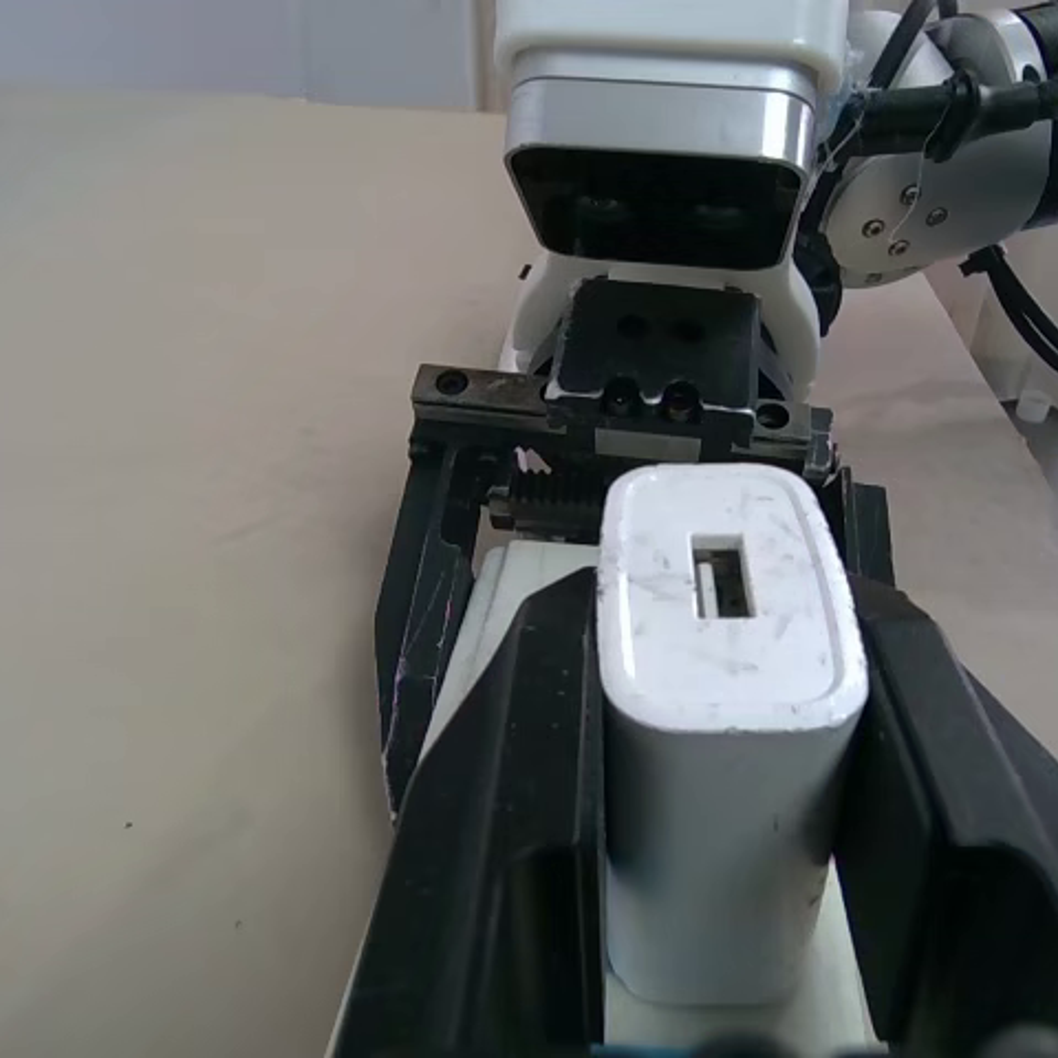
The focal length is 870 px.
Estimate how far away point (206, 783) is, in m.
0.158
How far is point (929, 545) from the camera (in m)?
0.233
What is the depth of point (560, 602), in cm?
8.2
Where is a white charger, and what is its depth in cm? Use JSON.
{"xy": [728, 730], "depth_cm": 6.7}
